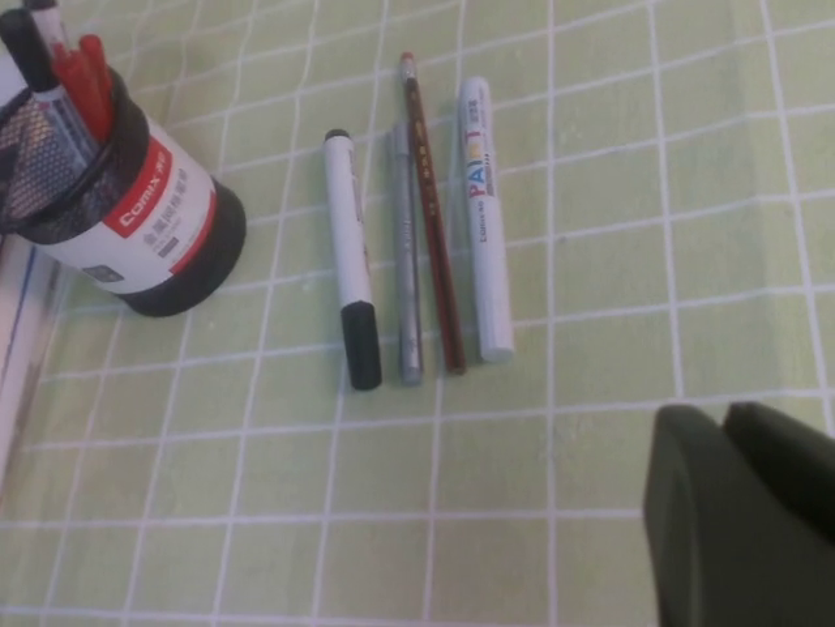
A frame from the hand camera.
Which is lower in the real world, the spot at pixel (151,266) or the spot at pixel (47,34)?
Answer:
spot at pixel (151,266)
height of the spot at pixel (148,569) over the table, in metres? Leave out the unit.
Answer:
0.000
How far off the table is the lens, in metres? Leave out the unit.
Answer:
0.292
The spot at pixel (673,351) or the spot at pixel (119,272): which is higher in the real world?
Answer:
spot at pixel (119,272)
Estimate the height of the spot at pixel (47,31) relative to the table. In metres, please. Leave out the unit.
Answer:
0.136
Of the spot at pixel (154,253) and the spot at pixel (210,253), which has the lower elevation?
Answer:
spot at pixel (210,253)
